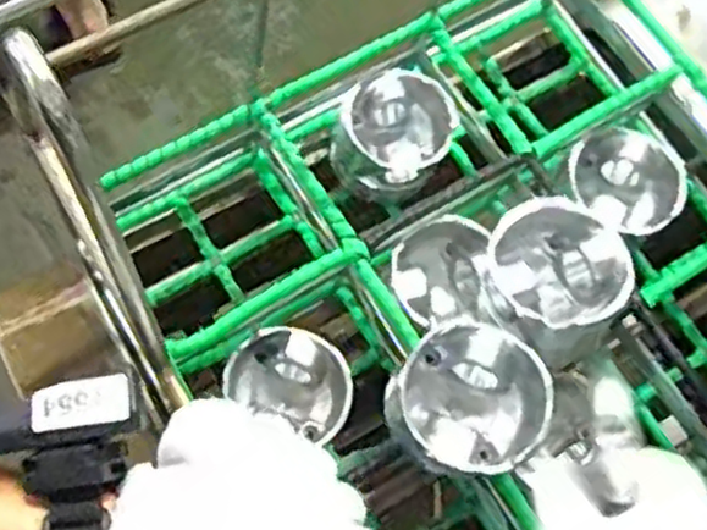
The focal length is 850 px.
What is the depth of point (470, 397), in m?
0.496
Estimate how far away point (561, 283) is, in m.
0.537
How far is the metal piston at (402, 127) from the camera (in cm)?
70.4
